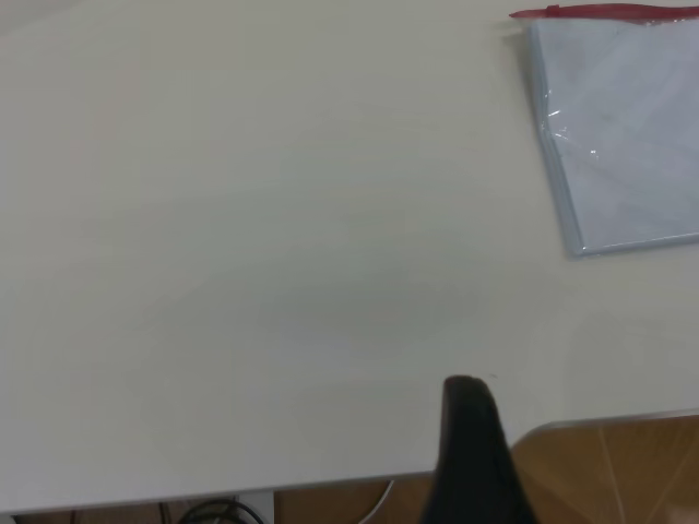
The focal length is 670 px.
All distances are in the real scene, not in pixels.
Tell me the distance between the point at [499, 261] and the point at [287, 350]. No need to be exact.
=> Roughly 7 inches.
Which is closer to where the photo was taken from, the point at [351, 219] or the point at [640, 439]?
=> That's the point at [351, 219].
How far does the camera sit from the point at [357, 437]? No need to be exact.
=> Its depth is about 18 inches.
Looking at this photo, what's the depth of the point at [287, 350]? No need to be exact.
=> Approximately 19 inches.
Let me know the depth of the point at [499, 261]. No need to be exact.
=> Roughly 20 inches from the viewpoint.
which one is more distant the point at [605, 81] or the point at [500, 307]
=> the point at [605, 81]
